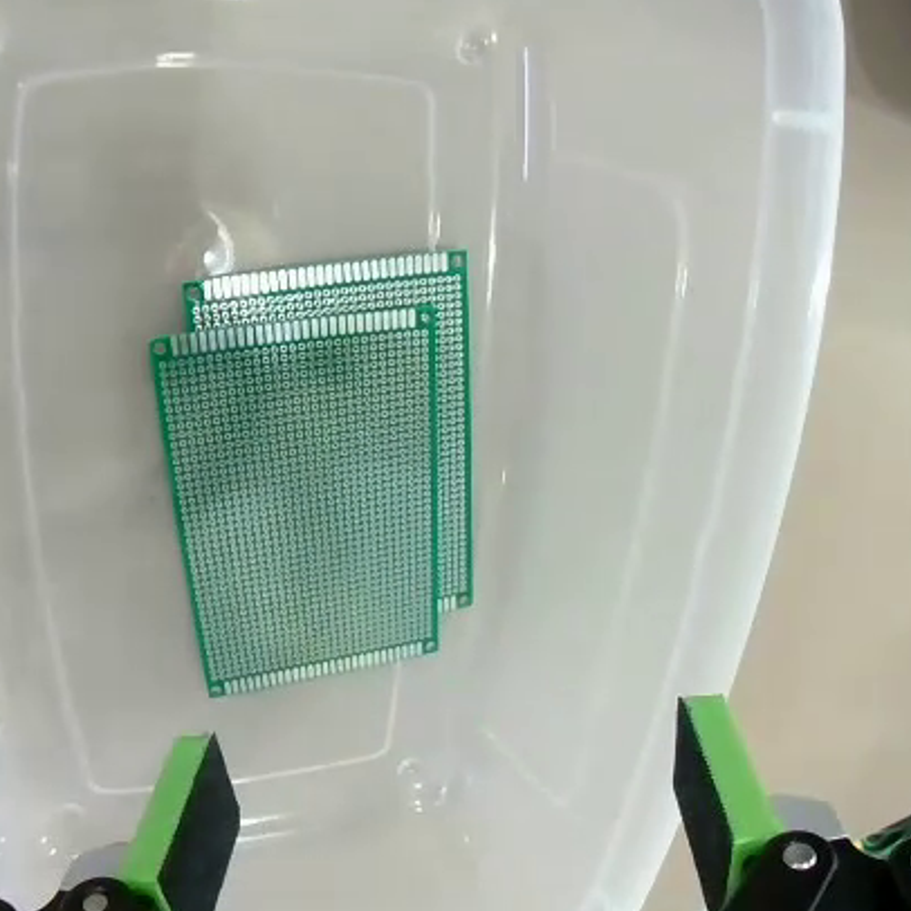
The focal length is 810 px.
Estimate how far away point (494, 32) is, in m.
0.204
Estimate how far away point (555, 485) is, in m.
0.248
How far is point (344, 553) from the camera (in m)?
0.259
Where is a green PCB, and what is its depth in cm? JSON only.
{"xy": [297, 422], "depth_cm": 23.6}
